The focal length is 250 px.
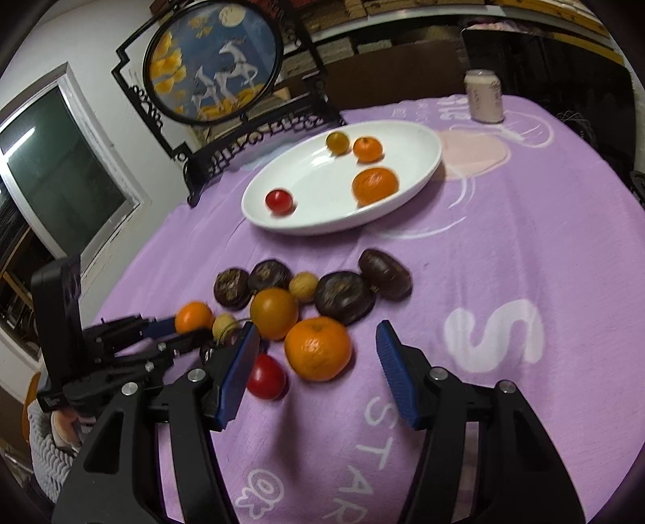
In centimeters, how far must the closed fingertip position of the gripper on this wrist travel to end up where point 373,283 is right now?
4.9

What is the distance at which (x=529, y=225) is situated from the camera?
0.492ft

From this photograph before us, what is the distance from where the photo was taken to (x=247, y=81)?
1.291 feet

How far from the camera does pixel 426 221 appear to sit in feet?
0.679

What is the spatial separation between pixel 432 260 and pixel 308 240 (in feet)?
0.408

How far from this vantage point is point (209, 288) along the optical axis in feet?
0.858

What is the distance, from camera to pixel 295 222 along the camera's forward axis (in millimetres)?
270

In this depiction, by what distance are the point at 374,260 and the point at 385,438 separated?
0.360ft

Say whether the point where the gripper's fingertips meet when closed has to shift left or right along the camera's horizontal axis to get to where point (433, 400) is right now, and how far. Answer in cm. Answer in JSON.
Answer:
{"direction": "right", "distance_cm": 3.7}

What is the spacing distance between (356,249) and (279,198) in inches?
4.49

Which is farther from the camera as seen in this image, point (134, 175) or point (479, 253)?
point (134, 175)

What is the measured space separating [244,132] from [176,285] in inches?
14.42

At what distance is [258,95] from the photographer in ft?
1.377

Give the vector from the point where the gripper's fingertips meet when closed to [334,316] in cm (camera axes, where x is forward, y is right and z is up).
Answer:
(3.3, 0.9, 0.1)

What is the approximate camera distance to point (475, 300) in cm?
14.1

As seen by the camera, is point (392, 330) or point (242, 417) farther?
point (242, 417)

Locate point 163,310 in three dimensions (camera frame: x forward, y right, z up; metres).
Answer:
(0.274, -0.204, -0.061)

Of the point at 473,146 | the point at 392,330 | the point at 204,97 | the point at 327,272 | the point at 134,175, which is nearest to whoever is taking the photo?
the point at 392,330

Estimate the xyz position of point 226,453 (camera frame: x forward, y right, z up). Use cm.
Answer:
(12.8, -6.5, -13.4)

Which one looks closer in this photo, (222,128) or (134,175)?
(134,175)

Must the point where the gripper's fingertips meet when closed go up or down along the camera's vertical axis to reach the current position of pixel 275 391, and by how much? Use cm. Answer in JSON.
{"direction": "down", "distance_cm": 4.4}

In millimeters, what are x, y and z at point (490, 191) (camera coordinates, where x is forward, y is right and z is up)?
(195, 169, 71)

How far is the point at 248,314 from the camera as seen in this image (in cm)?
21.2

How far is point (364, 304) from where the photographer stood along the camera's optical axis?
0.162 m

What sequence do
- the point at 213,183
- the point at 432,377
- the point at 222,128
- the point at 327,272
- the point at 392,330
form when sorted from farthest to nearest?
the point at 222,128 > the point at 213,183 > the point at 327,272 > the point at 392,330 > the point at 432,377

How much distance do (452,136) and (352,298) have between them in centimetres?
30.8

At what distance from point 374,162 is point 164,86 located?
0.474 m
